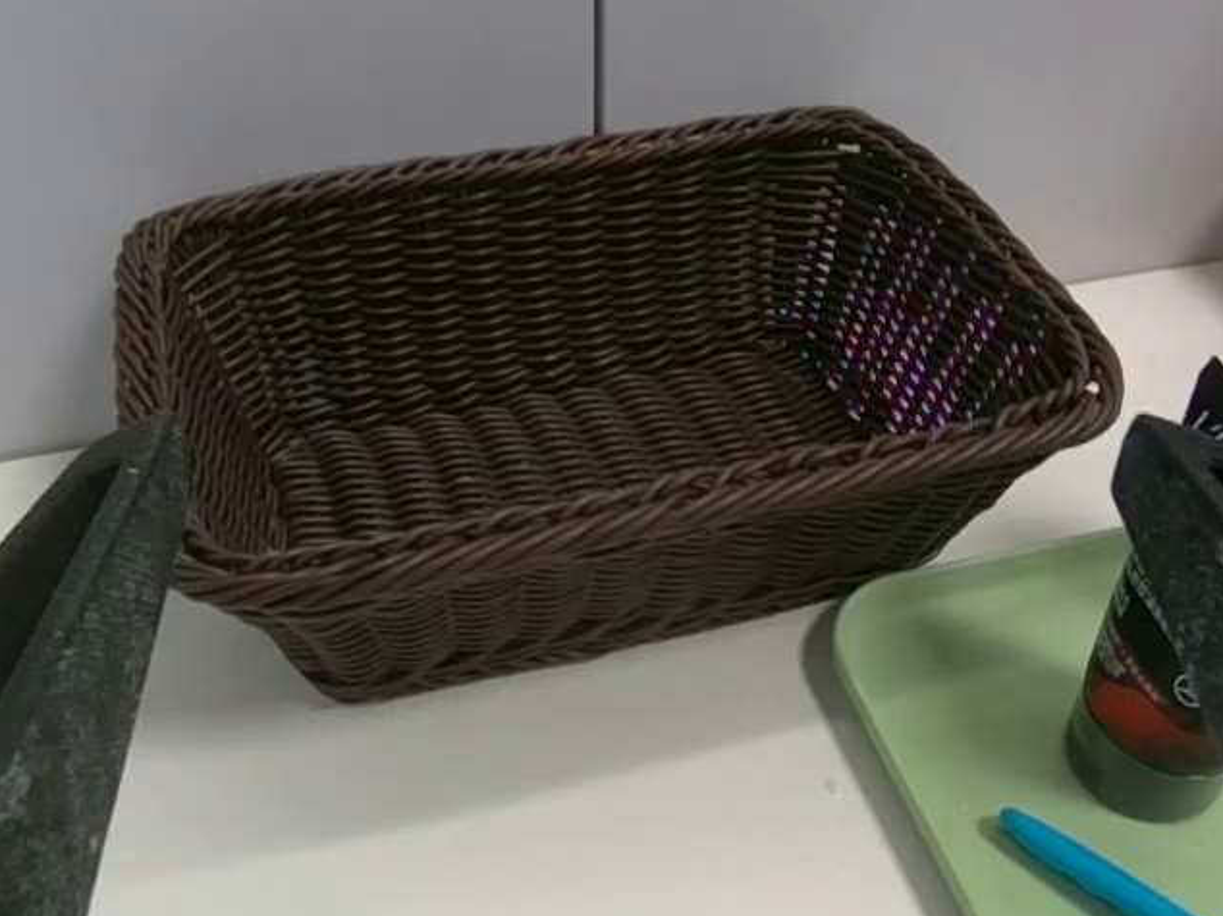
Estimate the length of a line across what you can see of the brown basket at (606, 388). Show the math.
Actual size: about 18.8 cm
Edges: (571, 143), (665, 636)
Size in the image = sqrt((665 - 571)^2 + (636 - 143)^2) = 502 px
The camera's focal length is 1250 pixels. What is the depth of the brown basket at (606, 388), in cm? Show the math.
Distance from the camera = focal length * actual size / size in the image = 1250 * 18.8 / 502 = 46.8 cm
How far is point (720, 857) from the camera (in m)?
0.368
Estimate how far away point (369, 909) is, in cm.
35.9
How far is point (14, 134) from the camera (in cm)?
42.3
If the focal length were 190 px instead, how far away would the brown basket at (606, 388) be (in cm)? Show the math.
Distance from the camera = focal length * actual size / size in the image = 190 * 18.8 / 502 = 7.1 cm
